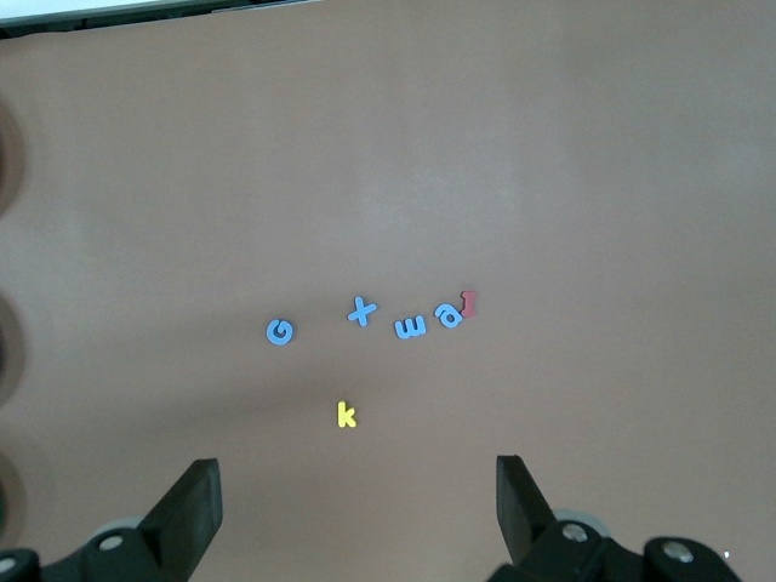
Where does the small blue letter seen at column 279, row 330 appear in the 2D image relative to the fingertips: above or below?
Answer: In the 2D image, the small blue letter seen at column 279, row 330 is above the fingertips.
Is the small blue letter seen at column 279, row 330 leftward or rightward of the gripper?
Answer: The small blue letter seen at column 279, row 330 lies to the gripper's left.
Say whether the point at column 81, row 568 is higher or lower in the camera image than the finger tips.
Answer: In the camera image, the point at column 81, row 568 appears lower than the finger tips.
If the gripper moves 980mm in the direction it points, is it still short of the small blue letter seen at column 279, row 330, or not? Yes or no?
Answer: no
